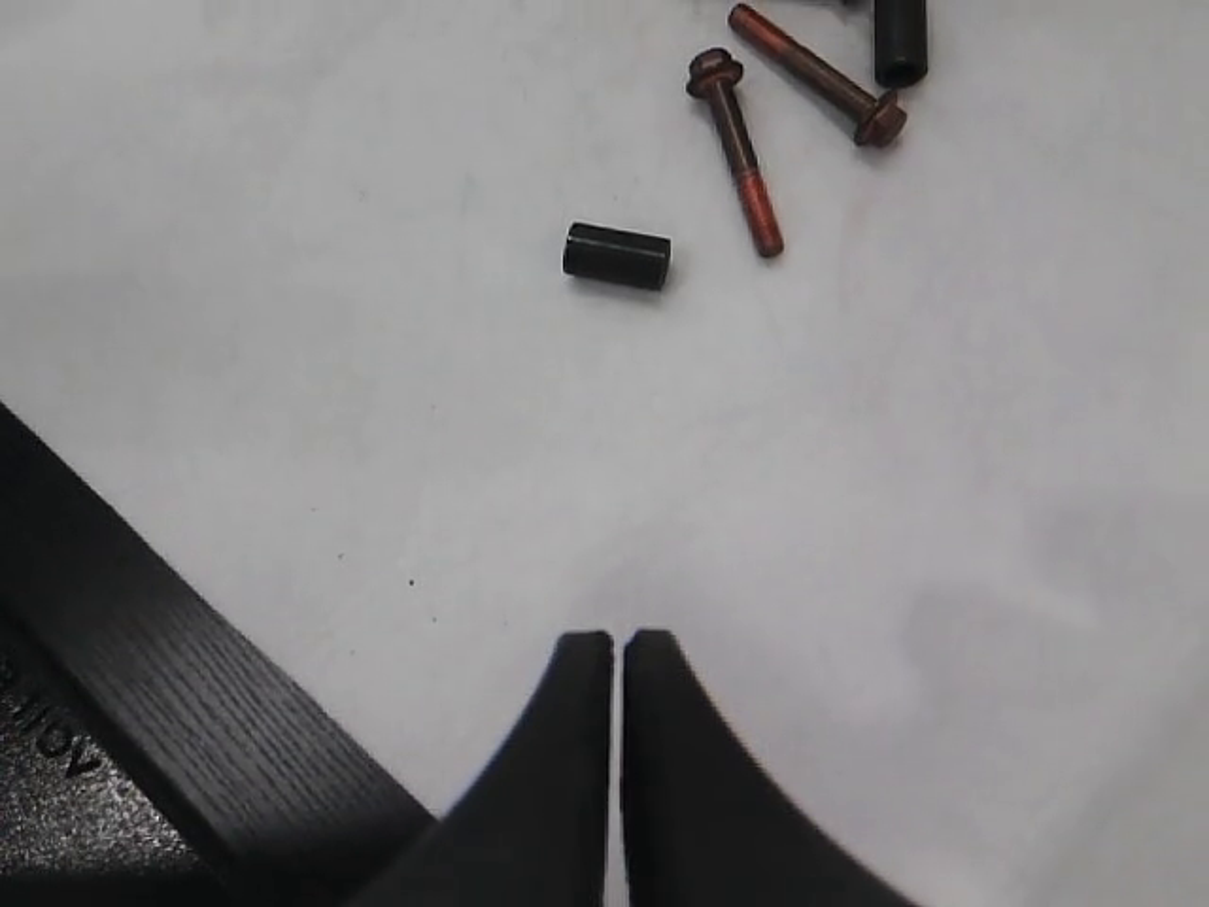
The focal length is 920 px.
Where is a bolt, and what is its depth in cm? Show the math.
Location: (715, 70)
Opposite edges: (708, 49), (753, 244)
Size in the image = sqrt((753 - 708)**2 + (244 - 49)**2) = 200 px
Real size ~ 6.9 cm
Distance = focal length * real size / size in the image = 920 * 6.9 / 200 = 31.7 cm
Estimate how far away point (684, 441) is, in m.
0.306
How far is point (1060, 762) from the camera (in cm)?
27.9
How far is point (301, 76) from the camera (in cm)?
34.5
